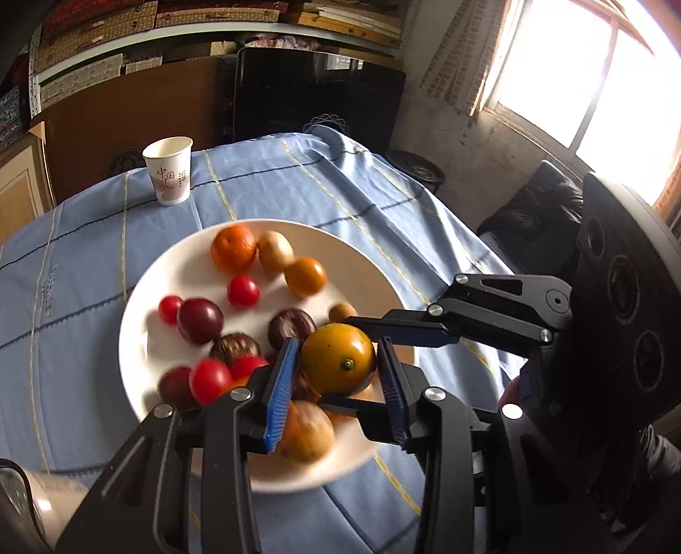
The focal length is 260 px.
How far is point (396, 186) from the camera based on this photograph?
453 mm

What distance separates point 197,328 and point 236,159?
0.351 metres

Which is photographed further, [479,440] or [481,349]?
[481,349]

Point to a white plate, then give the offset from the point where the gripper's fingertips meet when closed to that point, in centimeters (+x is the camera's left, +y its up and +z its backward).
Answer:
(141, 341), offset (16.2, -1.5, -3.8)

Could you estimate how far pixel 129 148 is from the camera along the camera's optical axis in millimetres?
712

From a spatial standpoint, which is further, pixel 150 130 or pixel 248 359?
pixel 150 130

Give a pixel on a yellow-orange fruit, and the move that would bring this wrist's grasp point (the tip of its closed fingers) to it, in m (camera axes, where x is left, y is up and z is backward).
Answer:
[339, 358], offset (-0.001, 0.002, 0.024)

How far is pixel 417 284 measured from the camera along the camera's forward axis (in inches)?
12.43

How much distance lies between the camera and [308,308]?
255 mm

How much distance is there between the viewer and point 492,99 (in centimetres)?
101.5

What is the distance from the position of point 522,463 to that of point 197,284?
272 mm

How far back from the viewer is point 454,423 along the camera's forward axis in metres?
0.064

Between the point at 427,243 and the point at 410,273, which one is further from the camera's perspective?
the point at 427,243

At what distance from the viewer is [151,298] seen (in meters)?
0.194

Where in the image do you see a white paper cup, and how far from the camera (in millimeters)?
(168, 171), 268 millimeters

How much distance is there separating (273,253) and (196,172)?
0.857 ft

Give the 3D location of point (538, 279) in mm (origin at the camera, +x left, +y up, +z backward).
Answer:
(-120, 1, -123)

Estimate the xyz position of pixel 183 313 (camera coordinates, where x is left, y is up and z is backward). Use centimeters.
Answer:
(11.8, -2.5, -17.7)

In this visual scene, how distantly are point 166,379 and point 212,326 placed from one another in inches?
2.23

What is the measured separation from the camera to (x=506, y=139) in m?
1.009
